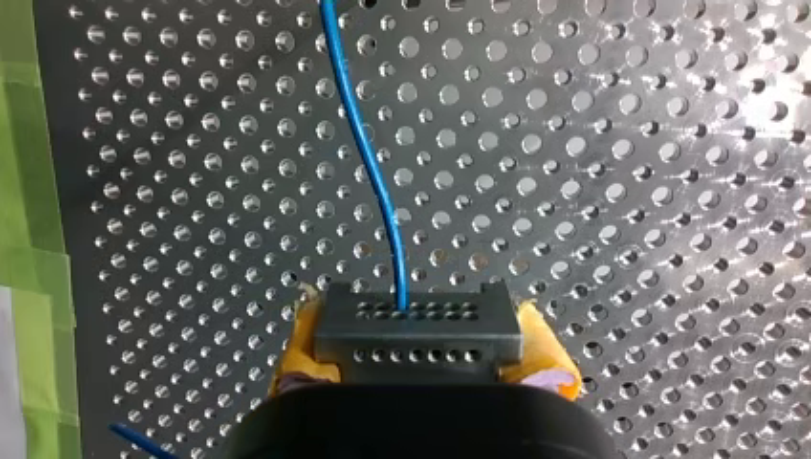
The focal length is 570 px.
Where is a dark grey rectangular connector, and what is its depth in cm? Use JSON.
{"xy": [440, 343], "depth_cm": 12.5}
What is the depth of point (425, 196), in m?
0.288
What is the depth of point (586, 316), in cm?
28.6
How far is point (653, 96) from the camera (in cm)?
25.3
